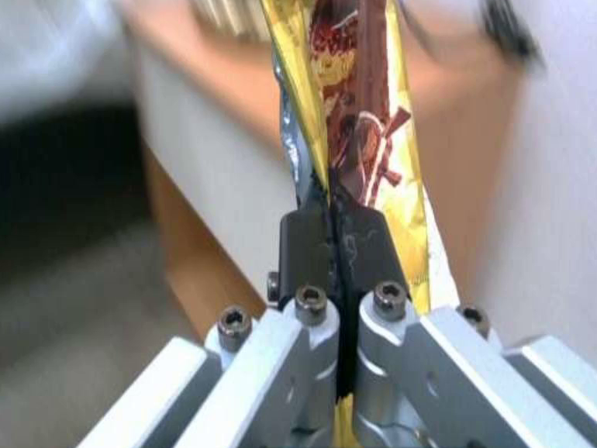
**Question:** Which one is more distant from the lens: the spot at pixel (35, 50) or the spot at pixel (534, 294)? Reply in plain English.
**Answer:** Between the spot at pixel (35, 50) and the spot at pixel (534, 294), the one lying at greater depth is the spot at pixel (534, 294).

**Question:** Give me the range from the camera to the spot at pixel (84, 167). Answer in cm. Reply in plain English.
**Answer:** The spot at pixel (84, 167) sits 63.3 cm from the camera.

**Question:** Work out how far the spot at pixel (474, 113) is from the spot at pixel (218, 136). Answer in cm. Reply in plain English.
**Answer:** The vector from the spot at pixel (474, 113) to the spot at pixel (218, 136) has a length of 24.8 cm.

